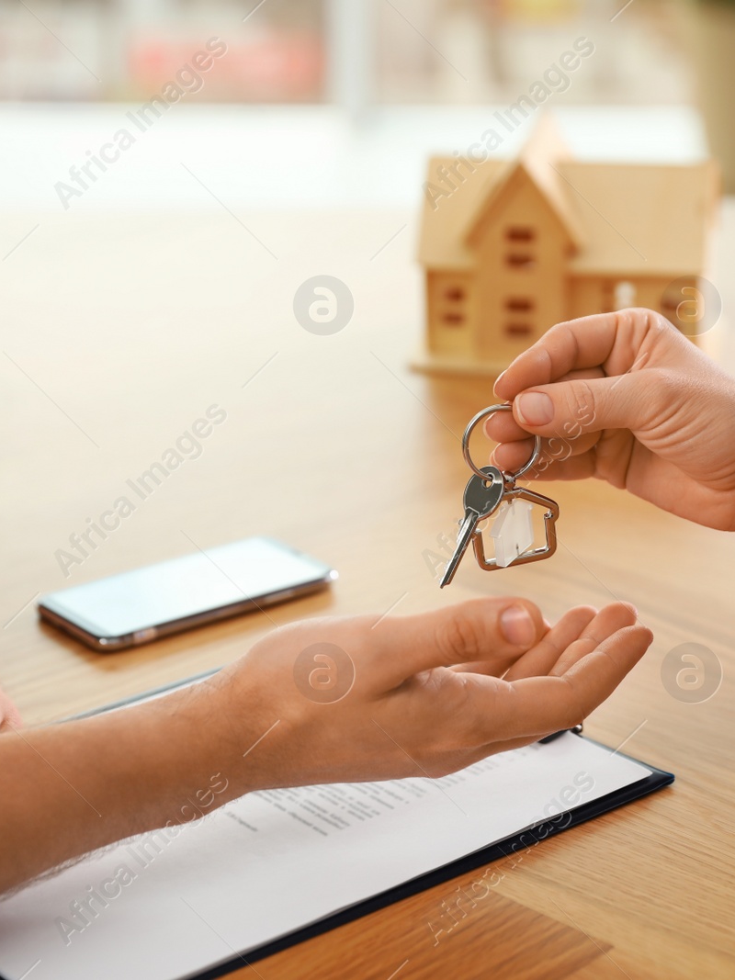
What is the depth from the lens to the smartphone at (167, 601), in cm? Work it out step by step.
Edge pixels: (59, 627), (312, 558)
Physical span parallel to the image plane ≈ 21.6 cm
Span in pixels = sqrt((312 - 59)^2 + (627 - 558)^2) = 262 px
Focal length ≈ 1320 px
Distance = focal length * physical span / span in pixels = 1320 * 21.6 / 262 = 108.8 cm
